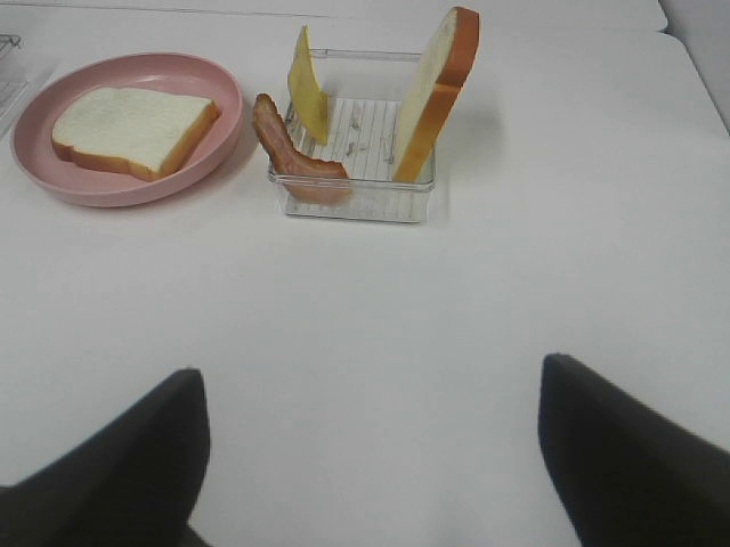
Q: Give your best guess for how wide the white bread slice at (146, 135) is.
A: 136 mm.
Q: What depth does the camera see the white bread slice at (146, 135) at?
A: 512 mm.
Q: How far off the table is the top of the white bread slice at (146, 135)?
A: 28 mm.
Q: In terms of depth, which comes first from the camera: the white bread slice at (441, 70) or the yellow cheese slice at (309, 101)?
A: The white bread slice.
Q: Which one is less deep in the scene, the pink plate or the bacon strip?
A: The bacon strip.
